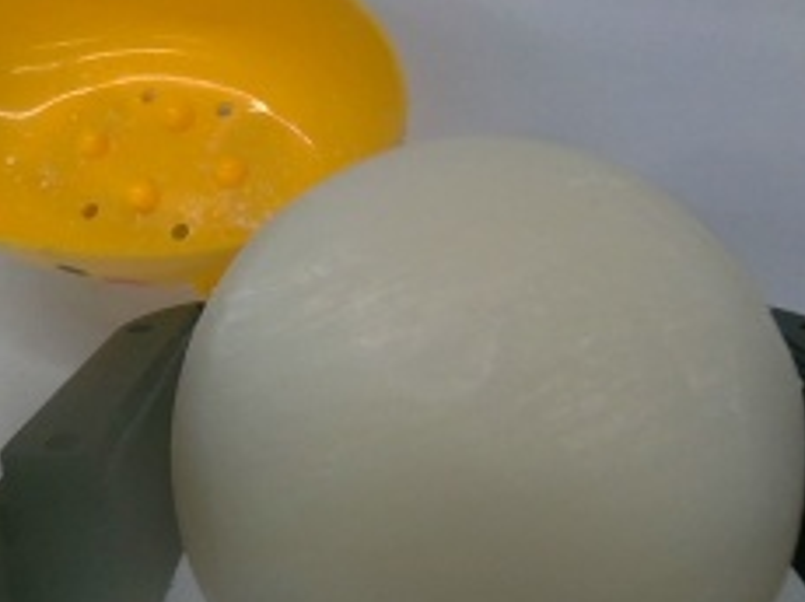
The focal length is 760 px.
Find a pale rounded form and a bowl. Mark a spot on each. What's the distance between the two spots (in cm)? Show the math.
Pale rounded form: pixel (491, 407), depth ≈ 6.8 cm
Bowl: pixel (106, 78), depth ≈ 18.2 cm
Difference across the image ≈ 10.1 cm
Depth difference = 18.2 − 6.8 = 11.4 cm
Distance = √(difference across the image² + depth difference²) = √(10.1² + 11.4²) = 15.2 cm
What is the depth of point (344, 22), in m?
0.160
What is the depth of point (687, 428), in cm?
6.9
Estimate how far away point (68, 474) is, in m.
0.065
